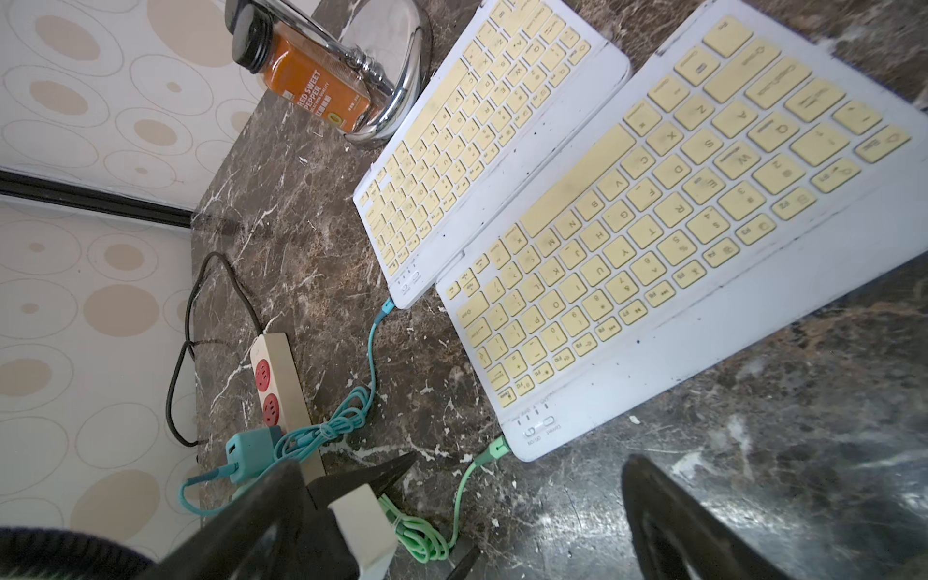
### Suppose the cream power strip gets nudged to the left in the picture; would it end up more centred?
no

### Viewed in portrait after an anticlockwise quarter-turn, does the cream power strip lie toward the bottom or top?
bottom

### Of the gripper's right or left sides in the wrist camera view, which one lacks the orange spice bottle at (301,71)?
right

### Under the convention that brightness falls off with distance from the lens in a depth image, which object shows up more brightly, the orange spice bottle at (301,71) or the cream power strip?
the orange spice bottle

